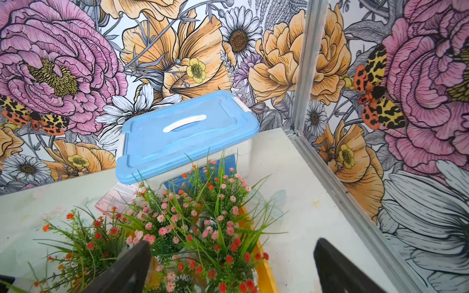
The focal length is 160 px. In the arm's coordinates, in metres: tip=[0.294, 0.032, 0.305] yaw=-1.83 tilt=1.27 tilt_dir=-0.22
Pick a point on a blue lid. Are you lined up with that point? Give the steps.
Blue lid: at (210, 121)
Going straight down, the gripper lands: below the picture
Gap right in the picture ≈ -0.066 m
Gap up in the picture ≈ 0.302 m
Picture right, in the arm's axes = (cos(yaw), sin(yaw)) = (cos(-1.83), sin(-1.83)) = (-0.256, -0.967)
Picture up, in the arm's axes = (-sin(yaw), cos(yaw)) = (0.967, -0.256)
Move = gap right × picture right + gap up × picture up = -0.066 × (-0.256, -0.967) + 0.302 × (0.967, -0.256) = (0.309, -0.013) m
Target = tip + move = (0.294, 0.032) + (0.309, -0.013) = (0.603, 0.019) m
Distance to move = √(0.309² + (-0.013)²) = 0.309 m
Lined up (within 0.02 m)? 0.309 ≥ 0.02, so no
